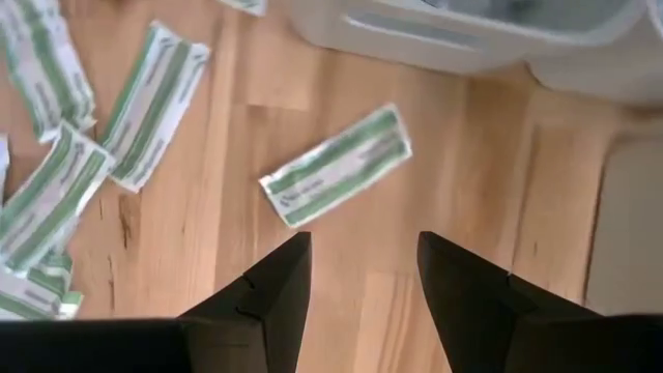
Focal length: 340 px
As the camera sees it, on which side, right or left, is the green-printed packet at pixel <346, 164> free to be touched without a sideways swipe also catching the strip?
right
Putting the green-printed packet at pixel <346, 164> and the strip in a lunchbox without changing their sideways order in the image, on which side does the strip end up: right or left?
left
